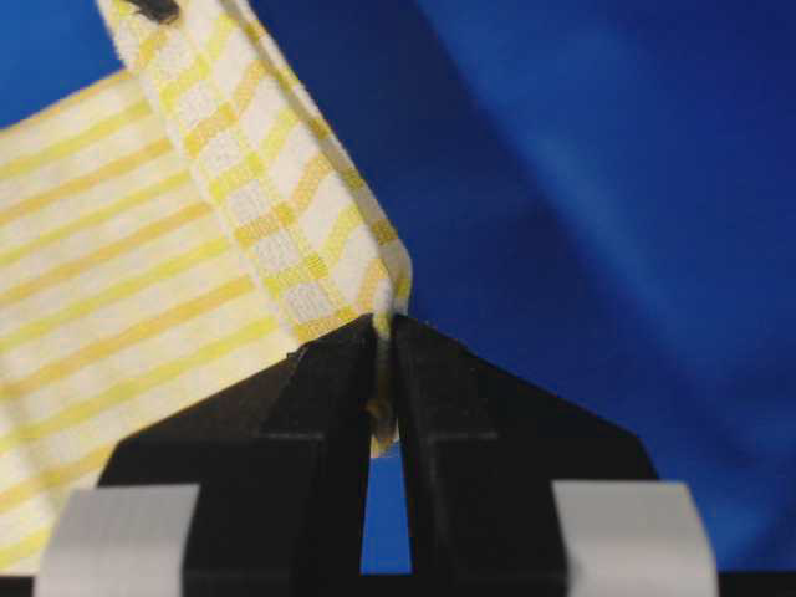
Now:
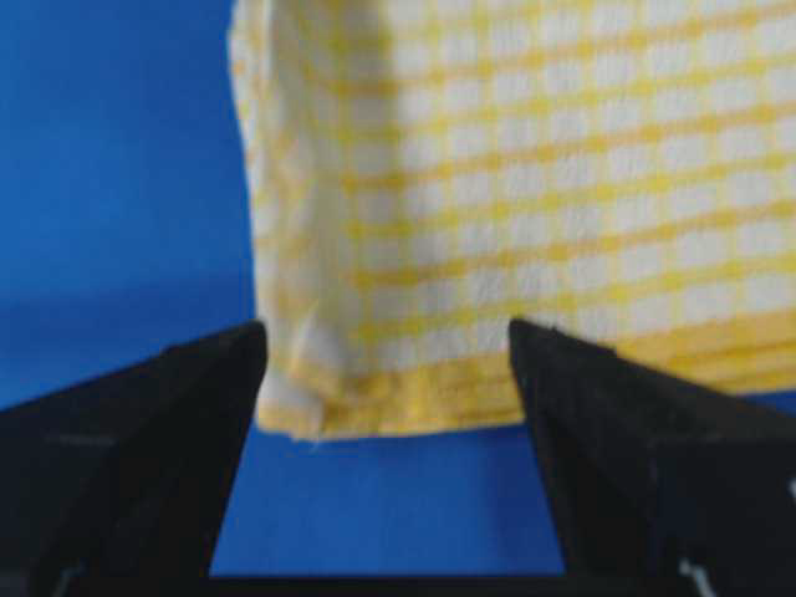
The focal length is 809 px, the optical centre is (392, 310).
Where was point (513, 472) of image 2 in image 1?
out of view
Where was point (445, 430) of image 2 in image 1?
out of view
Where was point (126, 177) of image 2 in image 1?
out of view
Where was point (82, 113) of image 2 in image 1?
out of view
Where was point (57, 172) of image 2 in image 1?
out of view
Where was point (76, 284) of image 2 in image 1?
out of view
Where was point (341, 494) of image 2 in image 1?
out of view
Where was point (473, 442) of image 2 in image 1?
out of view
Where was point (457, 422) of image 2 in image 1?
out of view
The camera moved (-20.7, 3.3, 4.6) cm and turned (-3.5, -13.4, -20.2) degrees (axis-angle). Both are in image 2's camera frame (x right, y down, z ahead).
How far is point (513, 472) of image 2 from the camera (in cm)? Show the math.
In image 1: out of view, so can't triangulate
Depth by eye ≈ 19.8 cm
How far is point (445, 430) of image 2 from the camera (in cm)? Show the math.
In image 1: out of view, so can't triangulate
Depth by eye ≈ 20.3 cm
